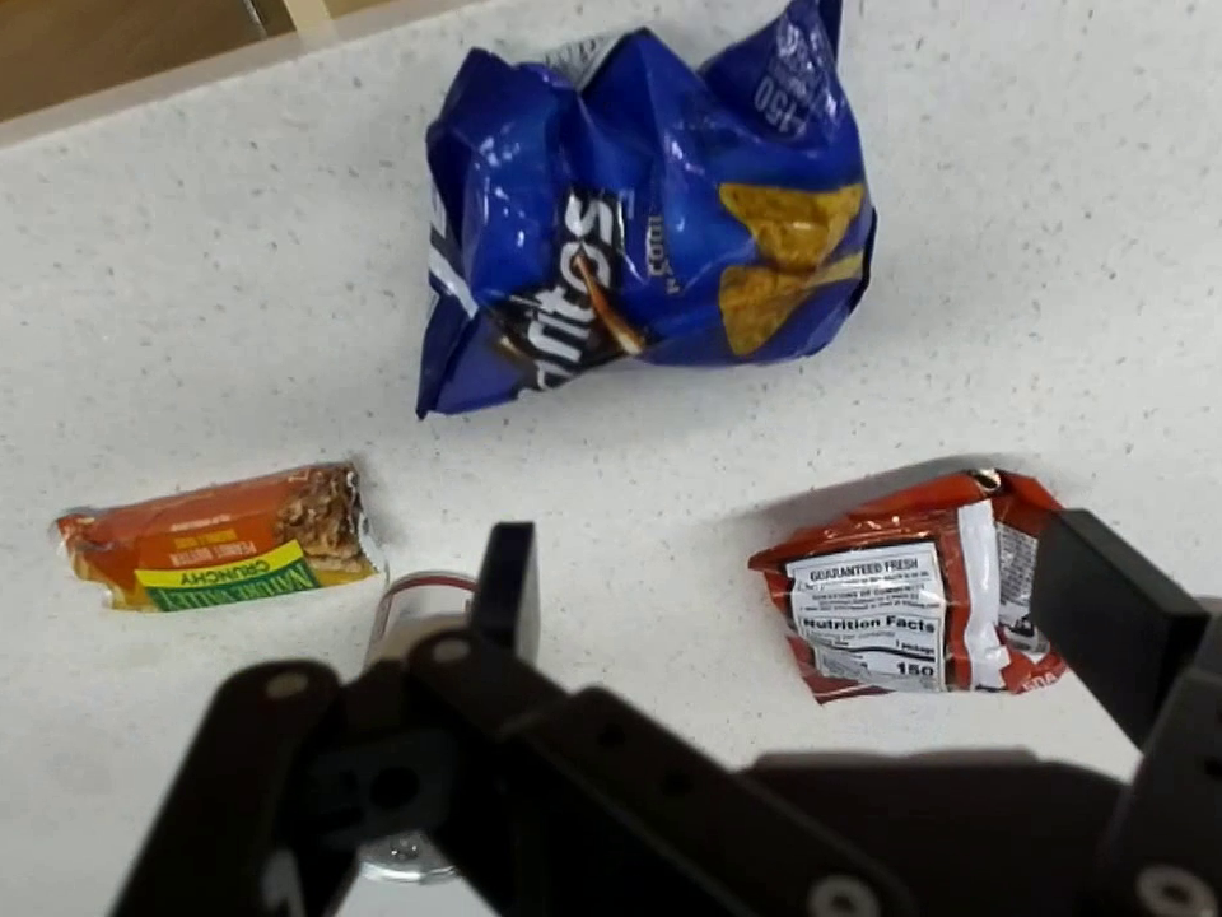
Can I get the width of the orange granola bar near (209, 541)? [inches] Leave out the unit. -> 1.7
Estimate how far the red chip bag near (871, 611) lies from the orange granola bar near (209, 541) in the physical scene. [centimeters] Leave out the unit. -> 23.5
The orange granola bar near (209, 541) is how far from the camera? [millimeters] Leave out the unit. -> 332
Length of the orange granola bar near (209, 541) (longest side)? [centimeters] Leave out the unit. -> 11.4
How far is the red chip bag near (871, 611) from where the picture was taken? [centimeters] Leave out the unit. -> 32.8
